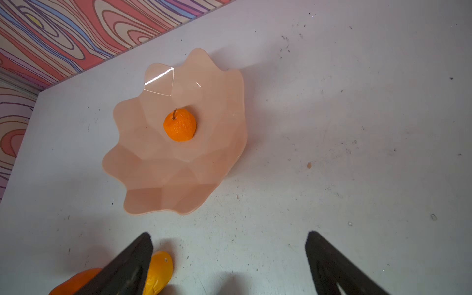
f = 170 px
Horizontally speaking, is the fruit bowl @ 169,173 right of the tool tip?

No

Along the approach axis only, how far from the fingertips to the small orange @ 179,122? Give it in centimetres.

20.2cm

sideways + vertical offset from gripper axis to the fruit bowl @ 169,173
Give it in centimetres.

9.8cm left / 8.2cm down

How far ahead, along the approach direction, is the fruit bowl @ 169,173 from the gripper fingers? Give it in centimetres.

17.8cm

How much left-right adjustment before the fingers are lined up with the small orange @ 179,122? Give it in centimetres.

7.7cm left

